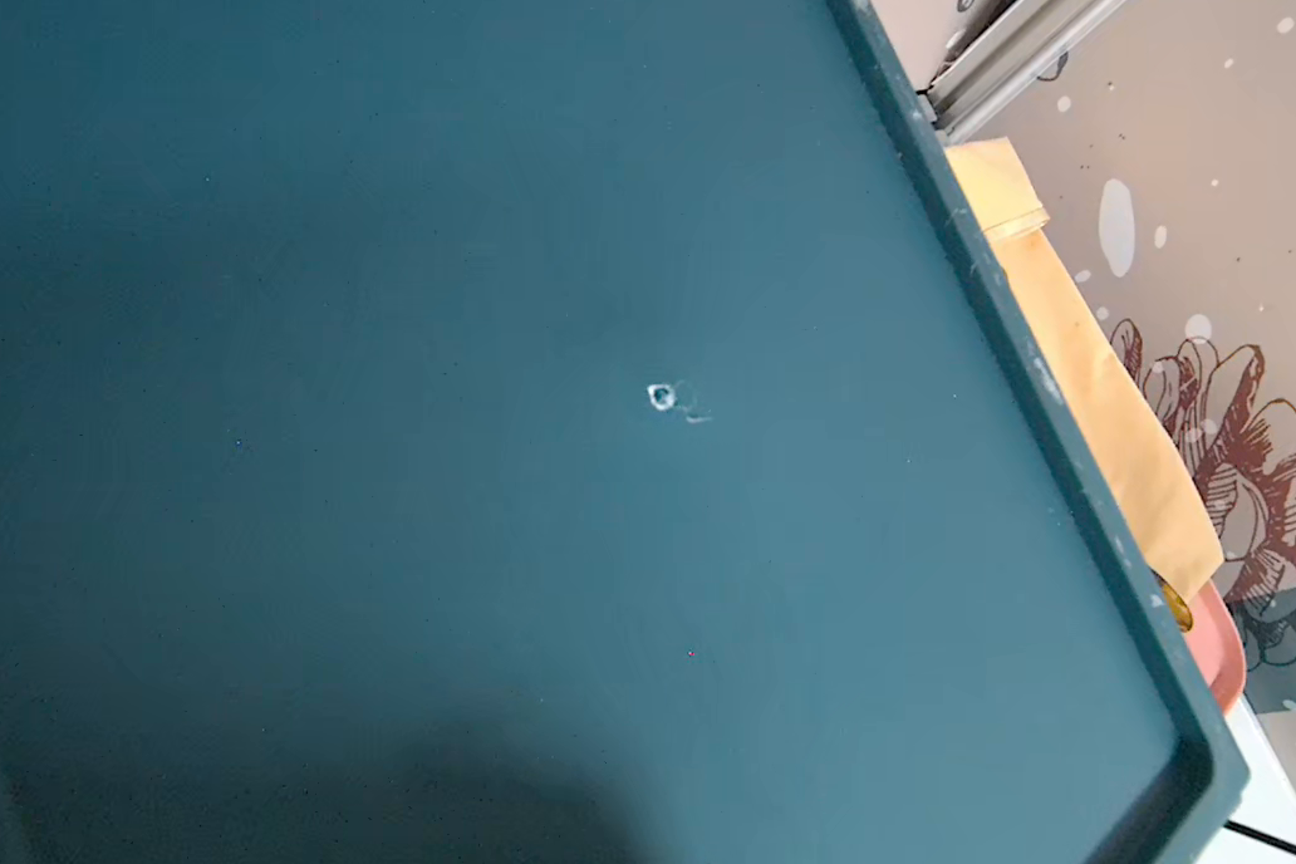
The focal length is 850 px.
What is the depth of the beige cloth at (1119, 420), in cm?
54.6
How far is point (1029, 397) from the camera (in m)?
0.169
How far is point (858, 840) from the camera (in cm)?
11.6
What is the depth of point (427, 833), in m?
0.087
